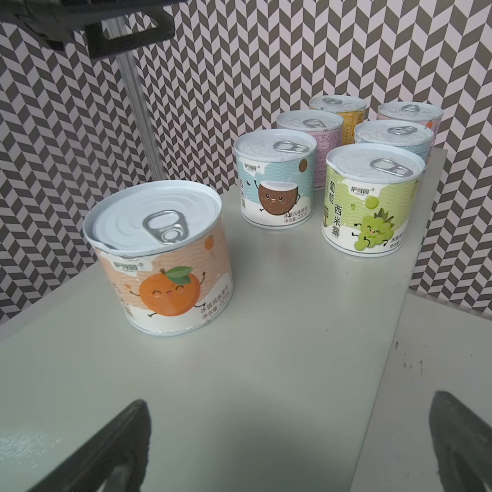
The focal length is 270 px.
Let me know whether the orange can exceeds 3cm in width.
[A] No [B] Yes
B
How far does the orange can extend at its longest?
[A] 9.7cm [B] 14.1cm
A
